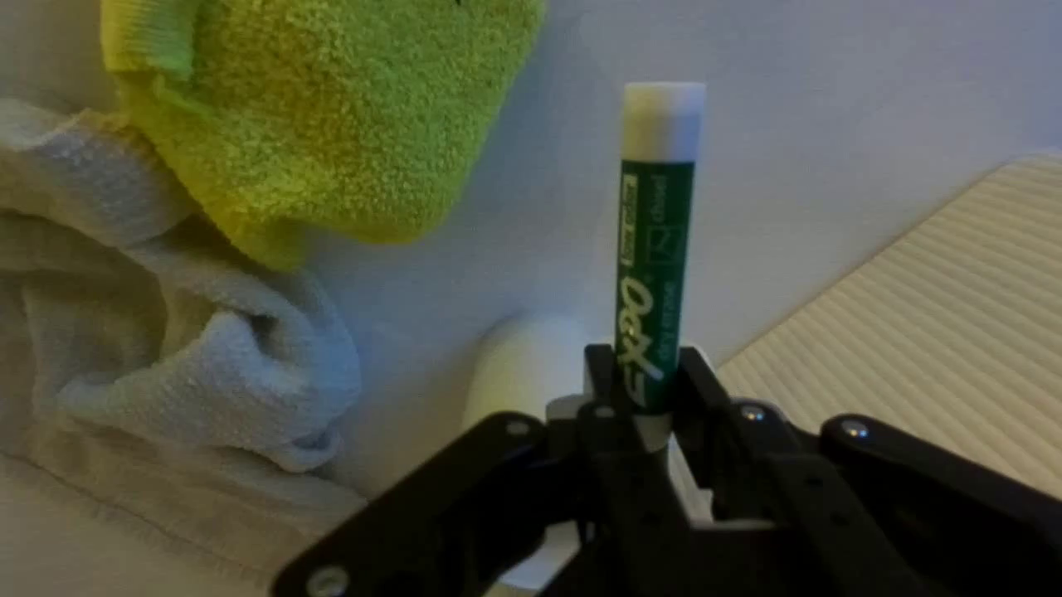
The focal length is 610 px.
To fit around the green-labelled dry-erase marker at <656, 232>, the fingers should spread sixteen millimetres.
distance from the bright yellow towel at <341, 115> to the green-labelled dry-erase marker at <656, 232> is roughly one hundred eight millimetres
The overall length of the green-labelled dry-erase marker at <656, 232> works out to seventy-nine millimetres.
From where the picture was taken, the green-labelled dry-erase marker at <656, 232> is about one hundred thirty-five millimetres away.
